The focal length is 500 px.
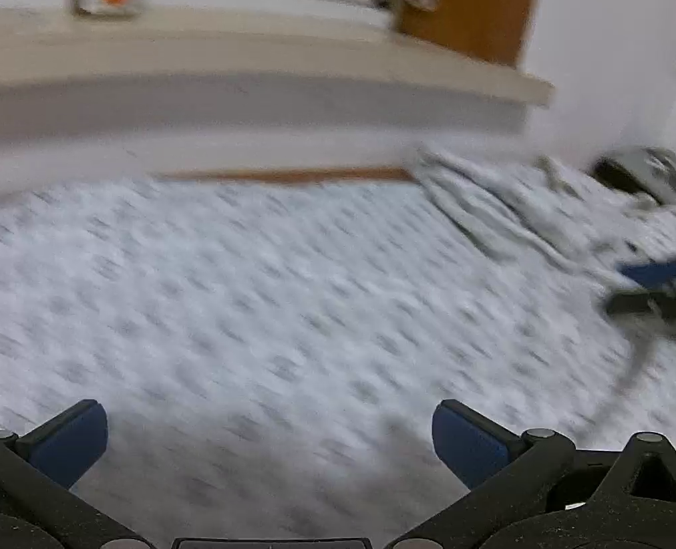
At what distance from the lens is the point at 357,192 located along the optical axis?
359mm

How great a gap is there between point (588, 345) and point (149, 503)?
0.246 meters

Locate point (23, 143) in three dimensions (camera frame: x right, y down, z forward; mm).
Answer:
(-199, -86, 265)

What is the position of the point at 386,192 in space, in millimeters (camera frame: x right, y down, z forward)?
(37, -61, 369)

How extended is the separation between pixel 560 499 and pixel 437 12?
0.456 meters

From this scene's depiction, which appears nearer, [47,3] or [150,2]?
[47,3]

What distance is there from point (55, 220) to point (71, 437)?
0.174 metres

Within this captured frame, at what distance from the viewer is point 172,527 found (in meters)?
0.134

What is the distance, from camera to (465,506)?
0.075 m

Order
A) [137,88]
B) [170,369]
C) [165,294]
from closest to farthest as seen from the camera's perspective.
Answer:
[170,369] < [165,294] < [137,88]

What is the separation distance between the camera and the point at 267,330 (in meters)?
0.219

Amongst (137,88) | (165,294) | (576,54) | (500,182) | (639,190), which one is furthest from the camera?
(639,190)

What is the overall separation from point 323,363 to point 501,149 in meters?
0.418

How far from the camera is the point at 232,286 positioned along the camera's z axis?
0.239 metres

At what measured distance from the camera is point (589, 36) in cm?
50.7

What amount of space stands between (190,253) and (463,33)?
1.109 feet

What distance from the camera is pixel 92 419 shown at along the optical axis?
0.114 m

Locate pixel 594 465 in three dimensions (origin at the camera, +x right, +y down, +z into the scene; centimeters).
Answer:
(5.3, 3.8, 8.6)

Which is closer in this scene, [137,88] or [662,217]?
[137,88]

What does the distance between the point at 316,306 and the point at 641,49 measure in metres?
0.688

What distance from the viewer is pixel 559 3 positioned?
17.60 inches

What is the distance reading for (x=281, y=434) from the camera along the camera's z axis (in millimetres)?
175
